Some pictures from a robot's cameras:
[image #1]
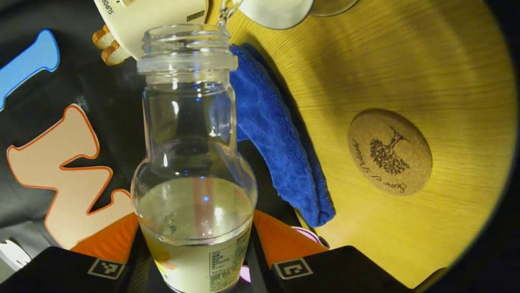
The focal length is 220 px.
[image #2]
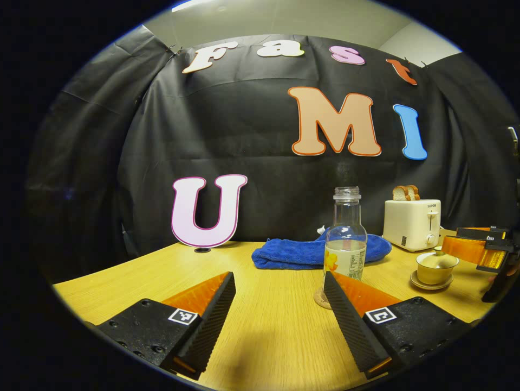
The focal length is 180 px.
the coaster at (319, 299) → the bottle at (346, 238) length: 119 mm
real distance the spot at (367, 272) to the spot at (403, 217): 236 mm
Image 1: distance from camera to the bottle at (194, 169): 83 mm
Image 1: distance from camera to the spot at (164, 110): 74 mm
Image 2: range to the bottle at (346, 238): 193 mm
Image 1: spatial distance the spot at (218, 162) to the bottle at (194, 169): 11 mm
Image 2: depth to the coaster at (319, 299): 206 mm
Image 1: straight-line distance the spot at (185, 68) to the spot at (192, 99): 13 mm
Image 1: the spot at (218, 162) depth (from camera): 87 mm
